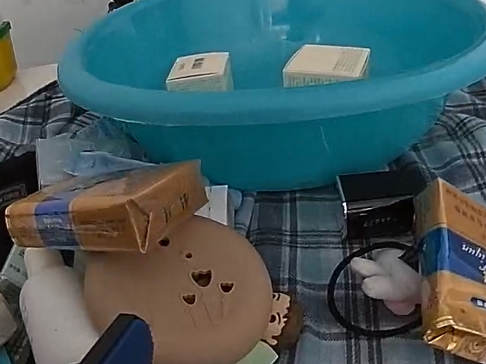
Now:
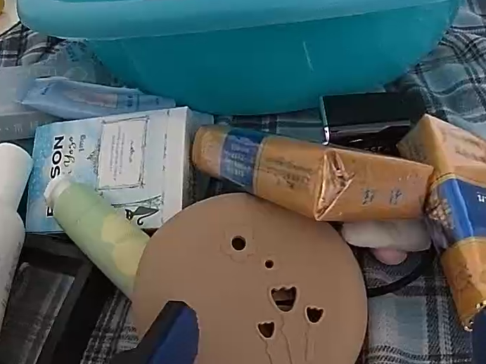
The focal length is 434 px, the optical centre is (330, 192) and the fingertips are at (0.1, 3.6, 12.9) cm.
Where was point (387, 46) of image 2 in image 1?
[391, 133]
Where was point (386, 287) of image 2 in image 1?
[389, 331]
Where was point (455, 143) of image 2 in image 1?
[453, 201]
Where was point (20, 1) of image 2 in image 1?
[61, 77]
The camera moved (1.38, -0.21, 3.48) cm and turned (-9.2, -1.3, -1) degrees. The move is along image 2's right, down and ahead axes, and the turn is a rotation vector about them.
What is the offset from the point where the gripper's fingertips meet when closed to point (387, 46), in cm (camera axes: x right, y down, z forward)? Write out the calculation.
In image 1: (391, 133)
Lens distortion: small
Without the rotation = (391, 133) rotated by (9.2, 1.3, 1) degrees = (405, 61)
Disparity in x = 405 - 387 = 18 px
Pixels from centre = 405 - 330 = 75 px
Depth = (focal length × move right - pixels from centre × move ahead) / disparity = (434 × 1.38 - 75 × 3.48) / 18 = (598.92 - 261) / 18 = 337.92 / 18 = 18.8 cm
Right of the camera ≈ 2.6 cm
Down from the camera ≈ -6.7 cm
Offset = (right, down, depth) - fingertips = (2.6, -6.7, 18.8) - (0.1, 3.6, 12.9) = (2.5, -10.3, 5.9) cm
Between the fingers? no
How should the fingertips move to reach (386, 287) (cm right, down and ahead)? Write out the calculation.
In image 1: (389, 331)
Lens distortion: too large to triangulate
Depth by eye ≈ 15.9 cm
Right of the camera = (x - centre x) × depth / focal length = (386 - 330) × 15.9 / 434 = 2.1 cm
Down from the camera = (y - centre y) × depth / focal length = (287 - 192) × 15.9 / 434 = 3.5 cm
Offset = (right, down, depth) - fingertips = (2.1, 3.5, 15.9) - (0.1, 3.6, 12.9) = (2.0, -0.1, 3.0) cm
Between the fingers? no
